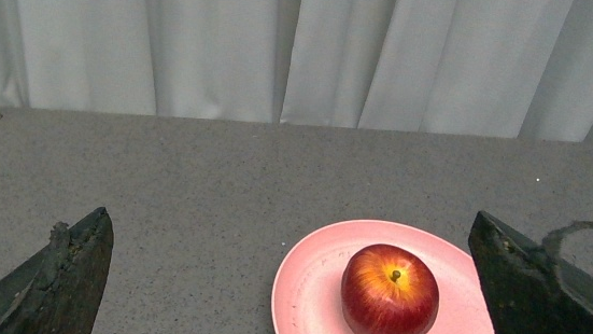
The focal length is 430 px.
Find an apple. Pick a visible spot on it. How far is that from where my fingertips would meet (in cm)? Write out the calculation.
Where the fingertips would meet: at (291, 223), depth ≈ 10.2 cm
Apple: at (389, 294), depth ≈ 33.8 cm
Ahead = object depth - fingertip depth = 33.8 - 10.2 = 23.6 cm
Right of the fingertips ≈ 10.1 cm
Down from the fingertips ≈ 9.9 cm
Total distance = √(ahead² + right² + down²) = √(23.6² + 10.1² + 9.9²) = 27.5 cm
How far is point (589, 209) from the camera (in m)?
0.567
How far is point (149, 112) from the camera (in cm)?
69.6
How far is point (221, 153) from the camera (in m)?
0.615
